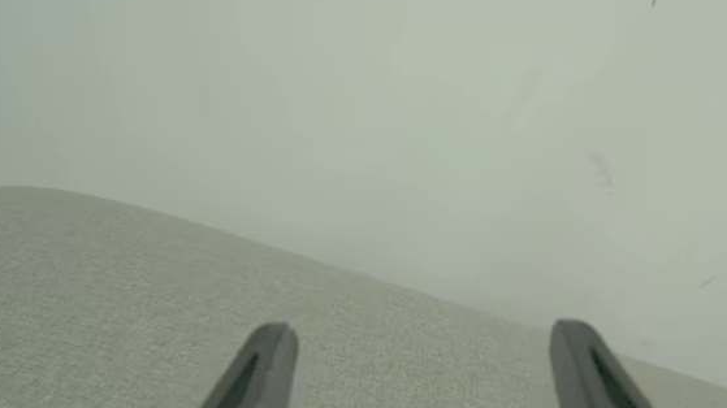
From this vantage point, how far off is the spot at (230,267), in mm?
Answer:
411 mm or so.
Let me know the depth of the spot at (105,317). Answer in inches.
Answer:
That's 12.7 in.
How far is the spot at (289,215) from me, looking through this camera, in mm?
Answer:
It's about 715 mm away.
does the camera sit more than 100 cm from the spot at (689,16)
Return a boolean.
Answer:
False
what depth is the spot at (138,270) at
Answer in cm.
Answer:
It's roughly 37.7 cm from the lens.
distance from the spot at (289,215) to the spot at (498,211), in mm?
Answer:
About 230 mm apart.
